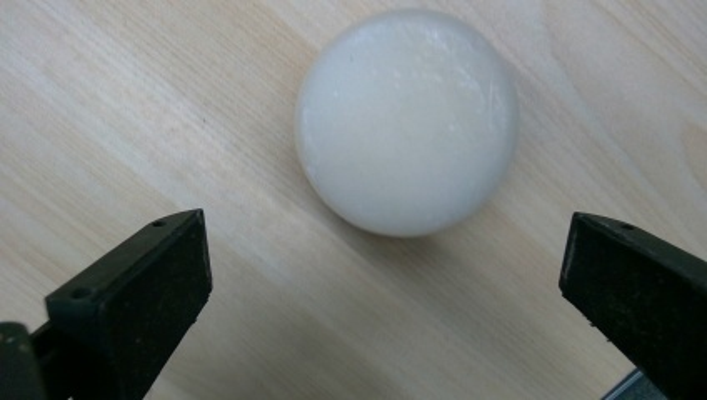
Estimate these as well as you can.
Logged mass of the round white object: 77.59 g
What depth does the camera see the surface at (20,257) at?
151 millimeters
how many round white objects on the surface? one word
One
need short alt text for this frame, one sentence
Open black gripper fingers near a round white object on a wood-grain surface.
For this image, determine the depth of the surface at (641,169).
135 millimeters
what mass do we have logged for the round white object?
77.59 g
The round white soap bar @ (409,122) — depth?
101 millimeters
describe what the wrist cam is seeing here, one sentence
A smooth, round whitish object sits on a light wood-grain surface, with the gripper's two black fingers open on either side at the bottom of the frame.
